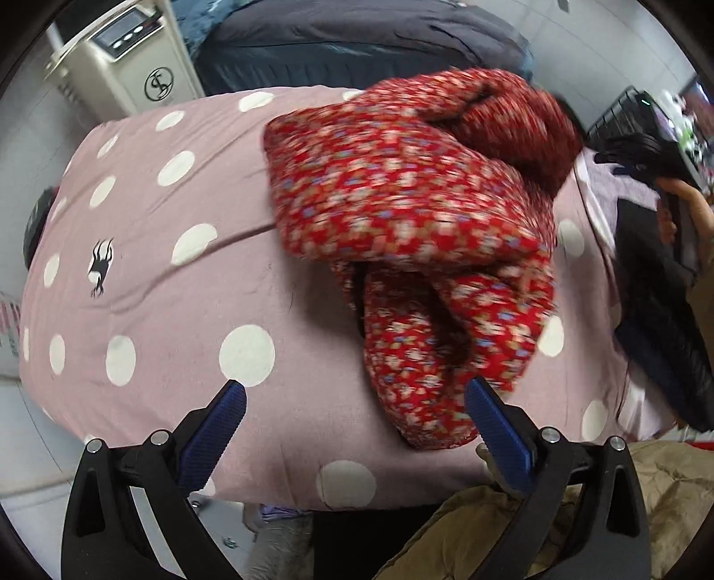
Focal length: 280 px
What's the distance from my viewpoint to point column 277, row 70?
Close to 75.5 centimetres.

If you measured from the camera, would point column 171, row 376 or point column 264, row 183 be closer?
Pretty sure it's point column 171, row 376.

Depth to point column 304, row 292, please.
About 31.0 centimetres from the camera.

